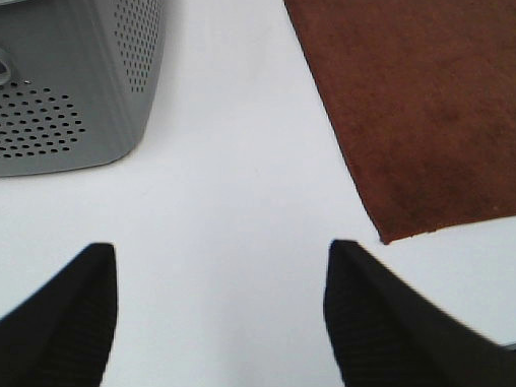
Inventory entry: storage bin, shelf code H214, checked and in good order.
**Question:** How much farther forward along the gripper's axis is the basket located at (50, 117) than the fingertips?
**Answer:** About 285 mm

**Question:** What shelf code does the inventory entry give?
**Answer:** Shelf code H214

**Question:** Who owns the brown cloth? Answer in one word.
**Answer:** Unknown

**Question:** how far is the basket located at (50, 117) off the gripper centerline, left or right?
**Answer:** 131 mm to the left

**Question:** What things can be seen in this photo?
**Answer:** There is a grey perforated basket, a brown cloth, a white surface and two dark gripper fingers.

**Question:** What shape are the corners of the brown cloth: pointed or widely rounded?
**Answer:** The corner of the brown cloth that can be seen is pointed.

